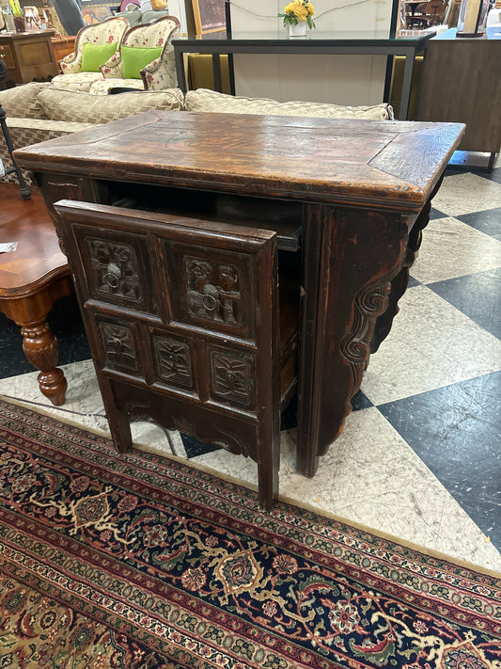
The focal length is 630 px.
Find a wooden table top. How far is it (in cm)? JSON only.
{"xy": [262, 156], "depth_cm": 151.6}
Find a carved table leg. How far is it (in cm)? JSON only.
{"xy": [341, 314], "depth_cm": 150.4}
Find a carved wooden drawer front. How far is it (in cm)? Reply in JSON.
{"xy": [182, 325], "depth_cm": 149.4}
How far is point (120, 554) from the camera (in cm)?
164.7
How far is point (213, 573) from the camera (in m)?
1.599
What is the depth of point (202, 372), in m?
1.563
